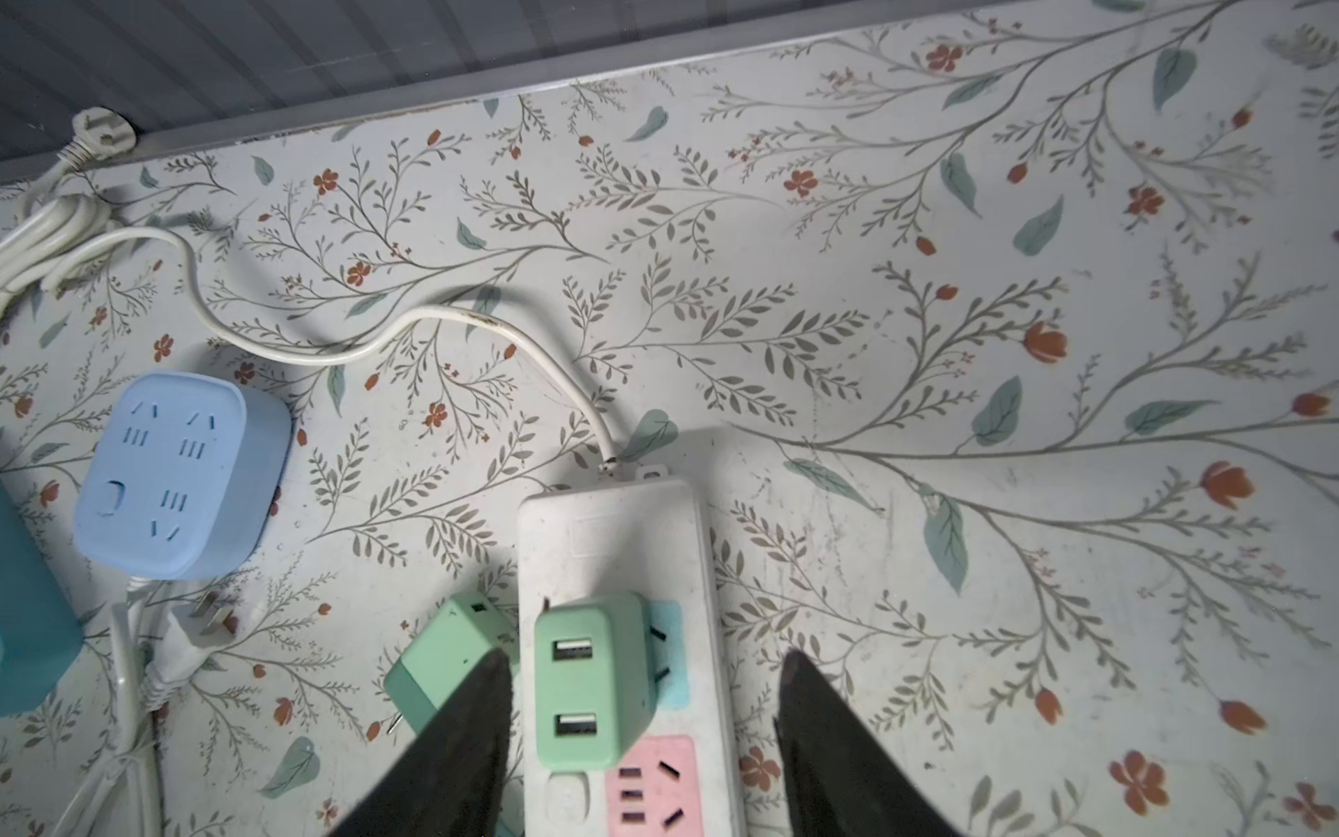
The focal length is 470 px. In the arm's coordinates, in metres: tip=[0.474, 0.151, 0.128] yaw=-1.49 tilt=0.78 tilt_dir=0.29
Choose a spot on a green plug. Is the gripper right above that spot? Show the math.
Green plug: pixel (590, 681)
Spot straight below the gripper: (688, 622)
Gap right in the image ≈ -0.023 m
Gap up in the image ≈ -0.010 m
Image right, in the arm's axes = (cos(yaw), sin(yaw)) = (cos(-1.49), sin(-1.49)) = (0.081, -0.997)
Image up, in the arm's axes = (-sin(yaw), cos(yaw)) = (0.997, 0.081)
Move = gap right × image right + gap up × image up = -0.023 × (0.081, -0.997) + (-0.010) × (0.997, 0.081) = (-0.012, 0.022) m
Target = tip + move = (0.474, 0.151) + (-0.012, 0.022) = (0.462, 0.173) m
Distance to move = √((-0.012)² + 0.022²) = 0.025 m
Lined up (within 0.02 m)? 0.025 ≥ 0.02, so no
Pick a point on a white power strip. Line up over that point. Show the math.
White power strip: pixel (616, 522)
Spot straight below the gripper: (688, 622)
Gap right in the image ≈ -0.027 m
Gap up in the image ≈ 0.034 m
Image right, in the arm's axes = (cos(yaw), sin(yaw)) = (cos(-1.49), sin(-1.49)) = (0.081, -0.997)
Image up, in the arm's axes = (-sin(yaw), cos(yaw)) = (0.997, 0.081)
Move = gap right × image right + gap up × image up = -0.027 × (0.081, -0.997) + 0.034 × (0.997, 0.081) = (0.032, 0.030) m
Target = tip + move = (0.474, 0.151) + (0.032, 0.030) = (0.506, 0.181) m
Distance to move = √(0.032² + 0.030²) = 0.044 m
Lined up before the move (within 0.02 m)? 0.044 ≥ 0.02, so no
